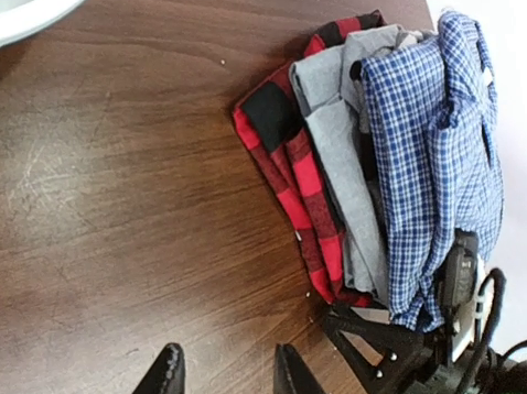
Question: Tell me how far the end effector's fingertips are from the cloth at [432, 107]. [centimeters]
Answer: about 18.0 cm

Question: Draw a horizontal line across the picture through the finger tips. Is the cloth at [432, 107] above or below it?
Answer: above

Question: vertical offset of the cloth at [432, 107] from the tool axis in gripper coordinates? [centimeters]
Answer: up by 4.0 cm

